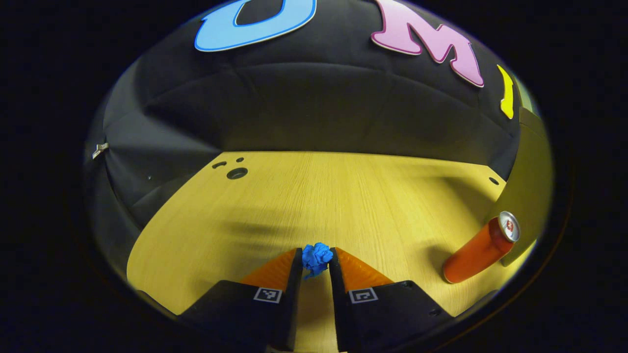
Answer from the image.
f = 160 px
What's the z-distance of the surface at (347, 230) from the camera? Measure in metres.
I'd say 0.216 metres.
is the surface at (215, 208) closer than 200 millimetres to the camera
no
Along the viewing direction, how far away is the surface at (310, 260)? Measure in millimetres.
It's 125 millimetres away.
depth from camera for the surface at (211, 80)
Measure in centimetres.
Looks like 22.4 centimetres.
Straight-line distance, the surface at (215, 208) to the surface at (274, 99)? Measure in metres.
That's roughly 0.276 metres.
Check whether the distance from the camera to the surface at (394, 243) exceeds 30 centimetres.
no
